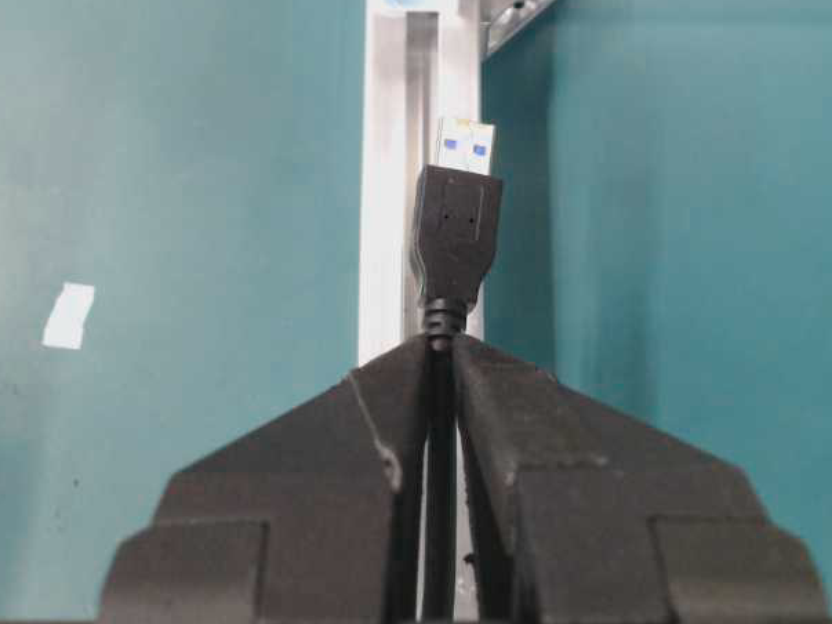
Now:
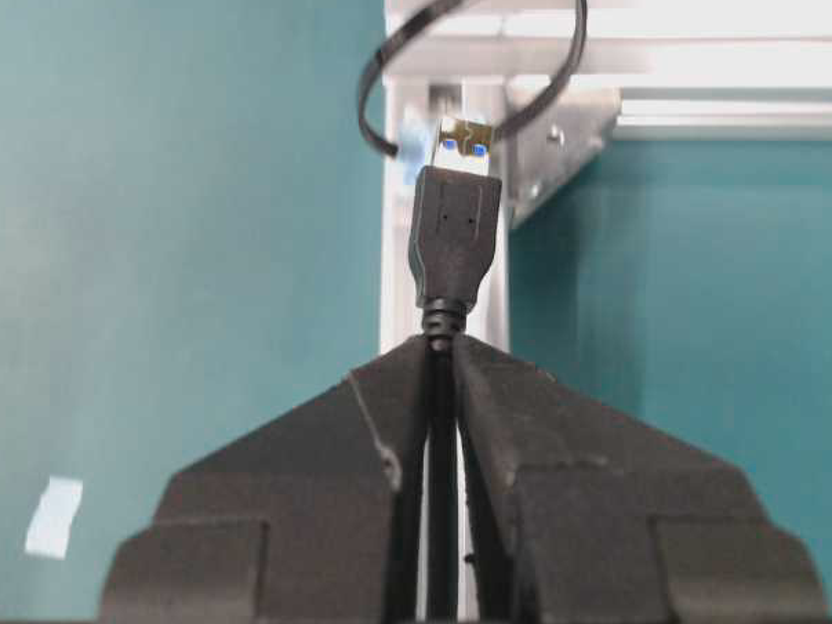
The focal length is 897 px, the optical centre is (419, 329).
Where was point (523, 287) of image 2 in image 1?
[498, 112]
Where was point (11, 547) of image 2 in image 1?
[30, 343]
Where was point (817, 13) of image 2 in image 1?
out of view
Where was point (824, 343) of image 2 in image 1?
[775, 158]
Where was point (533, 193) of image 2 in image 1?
[505, 17]
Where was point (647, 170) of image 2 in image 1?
[614, 6]
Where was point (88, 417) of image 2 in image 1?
[99, 230]
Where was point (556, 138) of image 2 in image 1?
out of view
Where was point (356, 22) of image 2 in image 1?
out of view
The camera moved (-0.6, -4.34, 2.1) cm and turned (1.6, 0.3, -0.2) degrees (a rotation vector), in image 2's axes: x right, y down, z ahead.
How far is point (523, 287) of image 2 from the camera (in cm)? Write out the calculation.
In image 1: (498, 112)
Lens distortion: small
Without the rotation = (498, 112) rotated by (-1.6, -0.3, 0.2) degrees = (493, 139)
Disparity in y = 139 - 287 = -148 px
Pixels from centre = 139 - 329 = -190 px
Depth = (focal length * move down - pixels from centre * move ahead) / disparity = (897 * (-4.34) - (-190) * 2.1) / (-148) = (-3892.98 - (-399)) / (-148) = -3493.98 / (-148) = 23.6 cm
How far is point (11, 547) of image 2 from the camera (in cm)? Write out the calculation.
In image 1: (30, 343)
Lens distortion: small
Without the rotation = (30, 343) rotated by (-1.6, -0.3, 0.2) degrees = (24, 367)
Disparity in y = 367 - 547 = -180 px
Pixels from centre = 367 - 329 = 38 px
Depth = (focal length * move down - pixels from centre * move ahead) / disparity = (897 * (-4.34) - 38 * 2.1) / (-180) = (-3892.98 - 79.8) / (-180) = -3972.78 / (-180) = 22.1 cm
